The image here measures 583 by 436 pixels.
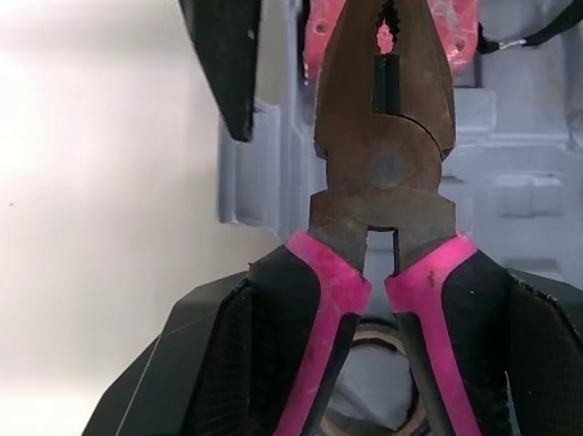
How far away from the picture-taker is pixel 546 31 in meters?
0.173

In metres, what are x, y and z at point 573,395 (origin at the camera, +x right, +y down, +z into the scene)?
(0.037, 0.023, 0.062)

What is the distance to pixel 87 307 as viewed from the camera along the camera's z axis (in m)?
0.178

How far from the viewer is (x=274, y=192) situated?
161 mm

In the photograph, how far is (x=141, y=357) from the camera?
2.63 inches

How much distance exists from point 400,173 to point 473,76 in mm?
101

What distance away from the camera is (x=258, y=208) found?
0.513ft

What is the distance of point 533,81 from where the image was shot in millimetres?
176

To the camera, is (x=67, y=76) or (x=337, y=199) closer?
(x=337, y=199)

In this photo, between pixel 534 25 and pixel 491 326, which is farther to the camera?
pixel 534 25

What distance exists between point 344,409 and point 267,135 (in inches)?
3.60

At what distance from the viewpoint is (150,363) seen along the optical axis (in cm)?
6.5

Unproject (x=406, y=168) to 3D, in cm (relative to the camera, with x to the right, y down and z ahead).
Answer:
(2.3, -1.0, 9.9)

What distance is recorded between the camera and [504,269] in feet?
0.297

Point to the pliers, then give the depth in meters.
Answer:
[383,108], 0.102 meters

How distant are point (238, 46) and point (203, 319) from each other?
0.040 meters

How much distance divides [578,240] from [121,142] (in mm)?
165

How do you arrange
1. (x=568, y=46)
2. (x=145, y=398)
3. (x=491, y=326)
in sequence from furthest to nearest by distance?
1. (x=568, y=46)
2. (x=491, y=326)
3. (x=145, y=398)
